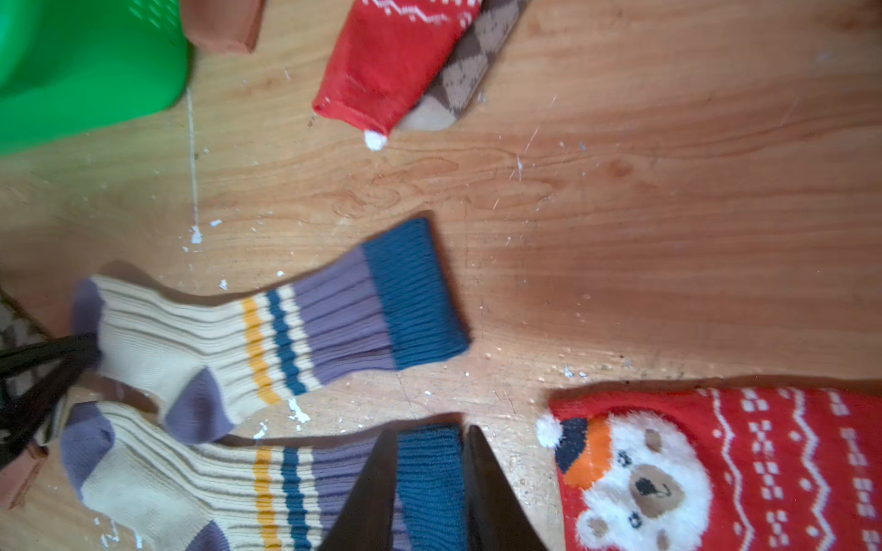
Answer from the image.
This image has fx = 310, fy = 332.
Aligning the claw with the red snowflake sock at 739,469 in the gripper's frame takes 12.7cm to the right and 3.9cm down.
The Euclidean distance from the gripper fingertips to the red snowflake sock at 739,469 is 13.4cm.
